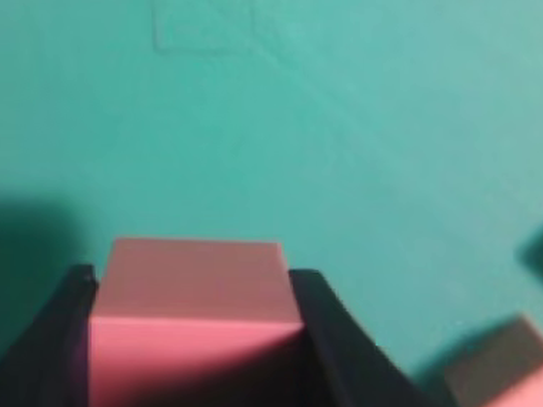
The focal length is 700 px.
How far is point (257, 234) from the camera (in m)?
0.22
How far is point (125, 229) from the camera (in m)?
0.22
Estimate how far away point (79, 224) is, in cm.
22.3
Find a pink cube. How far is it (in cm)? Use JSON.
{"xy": [195, 340], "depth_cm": 9.8}
